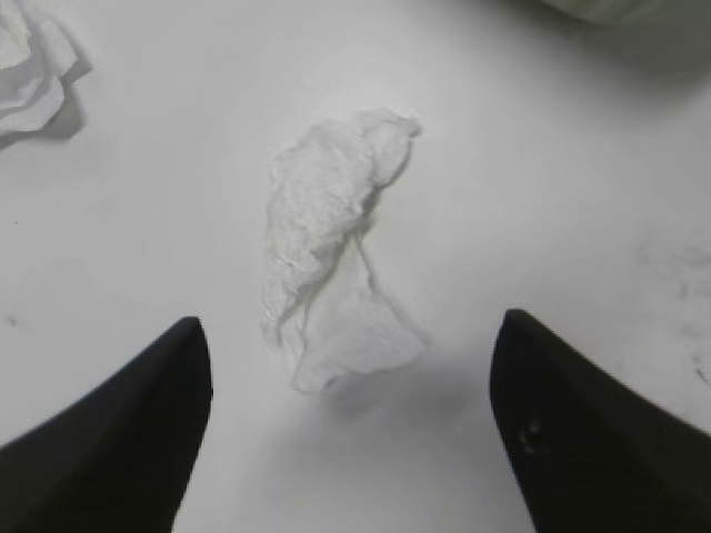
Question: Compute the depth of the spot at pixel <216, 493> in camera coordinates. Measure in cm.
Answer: 24.3 centimetres

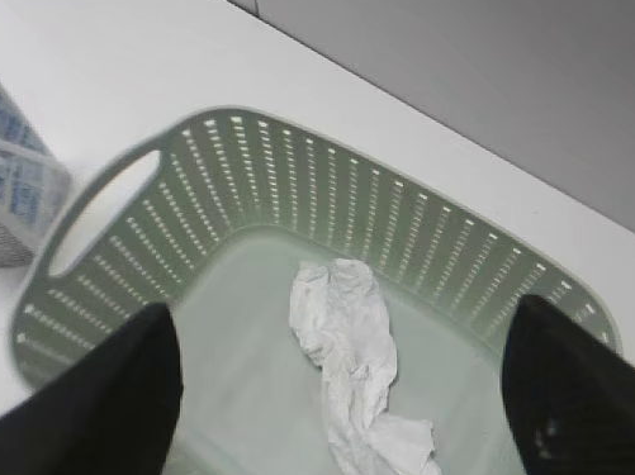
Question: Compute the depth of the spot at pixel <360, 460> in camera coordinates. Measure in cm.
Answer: 27.7 centimetres

